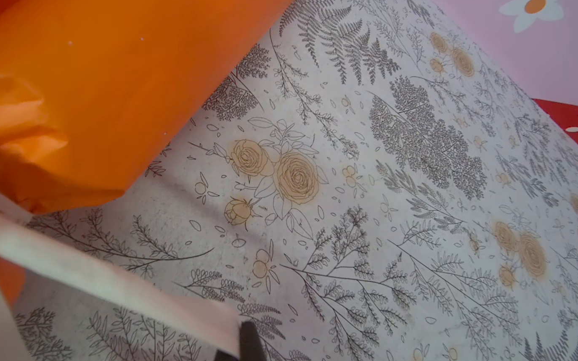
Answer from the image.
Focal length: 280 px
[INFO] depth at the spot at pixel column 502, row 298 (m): 0.30
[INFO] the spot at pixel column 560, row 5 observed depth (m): 0.41
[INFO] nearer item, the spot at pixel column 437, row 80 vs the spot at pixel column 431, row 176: spot at pixel column 431, row 176
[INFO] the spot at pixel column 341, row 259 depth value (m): 0.22
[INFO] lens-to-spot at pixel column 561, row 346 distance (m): 0.32
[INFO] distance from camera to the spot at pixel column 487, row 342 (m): 0.27
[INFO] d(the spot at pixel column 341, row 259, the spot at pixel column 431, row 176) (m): 0.14
